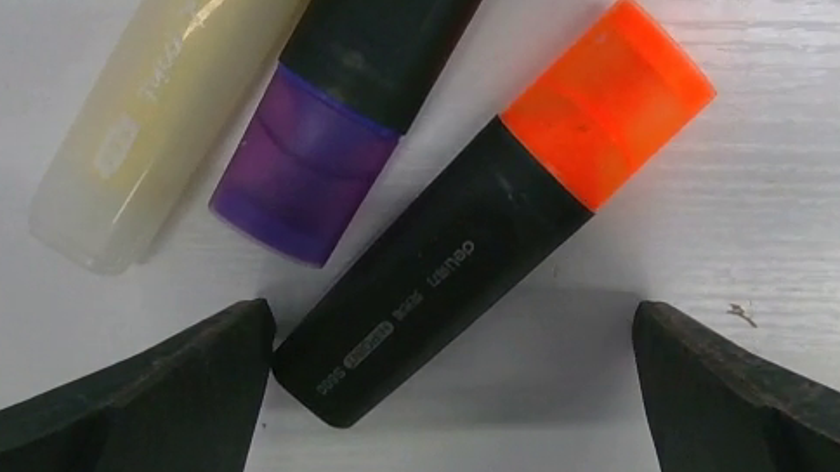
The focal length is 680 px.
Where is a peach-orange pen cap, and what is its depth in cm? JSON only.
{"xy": [625, 89], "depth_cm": 11.8}
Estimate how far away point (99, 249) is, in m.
0.134
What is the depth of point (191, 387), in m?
0.110
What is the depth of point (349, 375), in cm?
13.9
